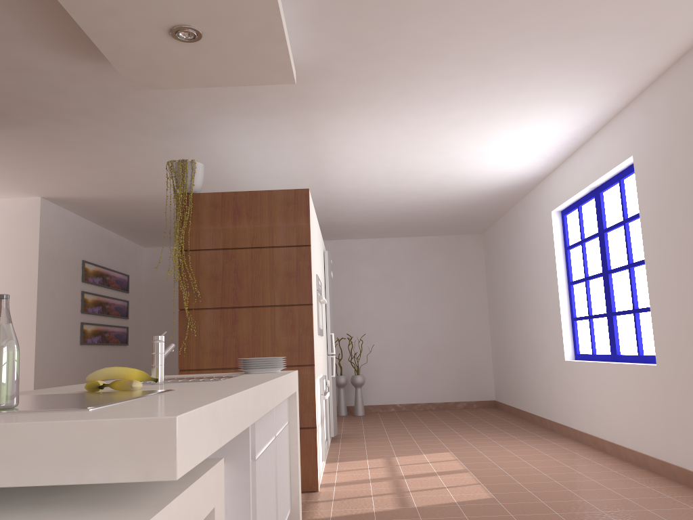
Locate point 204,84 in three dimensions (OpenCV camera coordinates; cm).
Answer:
(-78, -96, 329)

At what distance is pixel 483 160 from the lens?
5316 millimetres

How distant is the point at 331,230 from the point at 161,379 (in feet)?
20.0

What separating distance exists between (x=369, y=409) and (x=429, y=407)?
84 cm

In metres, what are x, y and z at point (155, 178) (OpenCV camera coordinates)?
(-1.74, -0.74, 5.45)

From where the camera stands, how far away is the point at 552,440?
547 cm

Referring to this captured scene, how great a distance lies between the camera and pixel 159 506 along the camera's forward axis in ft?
3.31

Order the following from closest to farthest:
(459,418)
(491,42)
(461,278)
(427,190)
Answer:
(491,42)
(427,190)
(459,418)
(461,278)

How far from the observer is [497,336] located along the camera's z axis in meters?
8.24

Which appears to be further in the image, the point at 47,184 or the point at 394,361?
the point at 394,361

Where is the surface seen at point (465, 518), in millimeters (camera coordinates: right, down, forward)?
(620, 1344, 3115)

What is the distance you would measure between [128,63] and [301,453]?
252 cm

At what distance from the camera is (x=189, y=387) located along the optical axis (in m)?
1.82

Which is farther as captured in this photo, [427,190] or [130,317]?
[130,317]

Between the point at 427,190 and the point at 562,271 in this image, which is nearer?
the point at 562,271

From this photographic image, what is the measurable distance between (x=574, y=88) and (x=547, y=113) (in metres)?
0.41

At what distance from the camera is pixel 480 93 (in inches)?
153

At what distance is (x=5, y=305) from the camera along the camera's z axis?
123 cm

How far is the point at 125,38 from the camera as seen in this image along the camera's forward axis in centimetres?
278

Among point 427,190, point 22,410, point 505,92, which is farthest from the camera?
point 427,190

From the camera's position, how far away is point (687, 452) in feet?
11.8

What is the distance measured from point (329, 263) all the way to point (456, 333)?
320 cm

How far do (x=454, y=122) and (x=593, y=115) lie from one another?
1.01 metres
